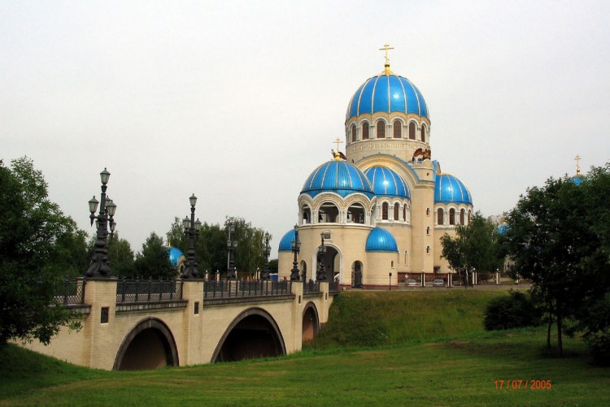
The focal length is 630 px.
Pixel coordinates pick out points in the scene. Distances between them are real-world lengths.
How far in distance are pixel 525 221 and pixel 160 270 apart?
82.9 feet

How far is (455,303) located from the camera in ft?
130

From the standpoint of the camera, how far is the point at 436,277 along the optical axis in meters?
49.8

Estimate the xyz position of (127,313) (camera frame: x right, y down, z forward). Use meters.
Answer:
(-4.89, 3.04, 17.45)

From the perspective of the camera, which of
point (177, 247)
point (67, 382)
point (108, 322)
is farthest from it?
point (177, 247)

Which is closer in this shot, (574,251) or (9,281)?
(9,281)

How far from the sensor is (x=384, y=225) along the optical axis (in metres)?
50.4

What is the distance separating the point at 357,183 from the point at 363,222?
360 centimetres

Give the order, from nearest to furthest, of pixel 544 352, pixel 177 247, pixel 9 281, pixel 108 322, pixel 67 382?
pixel 9 281
pixel 67 382
pixel 108 322
pixel 544 352
pixel 177 247

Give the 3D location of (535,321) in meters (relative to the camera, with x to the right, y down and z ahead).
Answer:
(11.37, 5.81, 31.27)

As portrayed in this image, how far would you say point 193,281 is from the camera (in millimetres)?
21203

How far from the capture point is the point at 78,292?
15875mm

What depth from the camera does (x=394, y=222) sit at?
166ft

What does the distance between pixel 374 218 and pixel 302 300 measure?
1683 centimetres

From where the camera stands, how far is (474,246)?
46.7m

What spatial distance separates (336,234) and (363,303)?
7449mm

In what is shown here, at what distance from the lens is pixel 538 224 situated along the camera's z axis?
2003 centimetres

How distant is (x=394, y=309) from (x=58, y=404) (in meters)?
29.0

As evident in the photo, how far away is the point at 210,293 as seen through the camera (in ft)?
79.6

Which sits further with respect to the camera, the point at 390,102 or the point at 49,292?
the point at 390,102

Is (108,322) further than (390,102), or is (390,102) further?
(390,102)

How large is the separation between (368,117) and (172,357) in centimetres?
3742

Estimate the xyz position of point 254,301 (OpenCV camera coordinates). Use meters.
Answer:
(-2.12, 4.17, 26.84)
